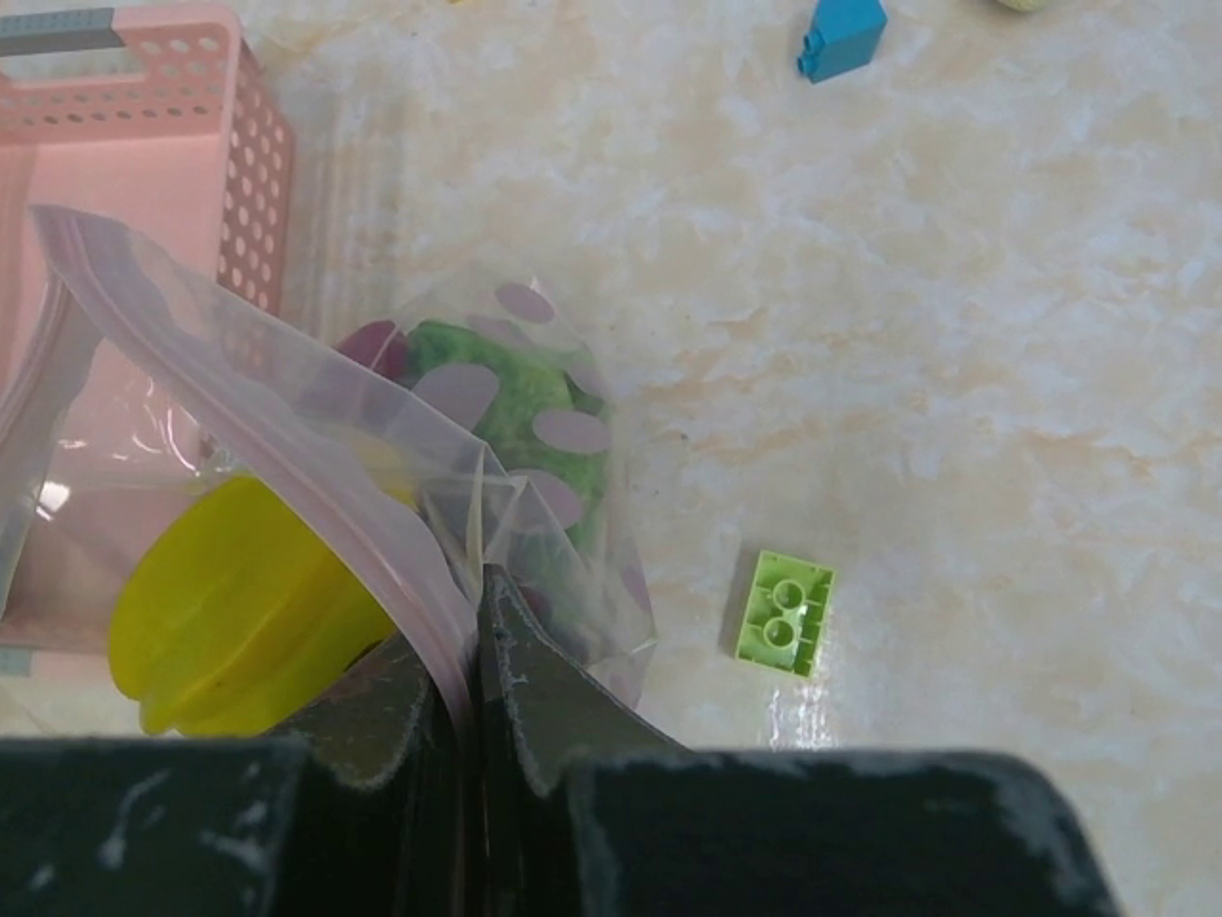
longest side of the green block at 793,583 = 0.046 meters
the basket at 151,148 / the green block at 793,583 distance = 0.401 meters
the green block at 793,583 aperture needed = 0.030 meters
distance from camera to the green block at 793,583 = 0.344 meters
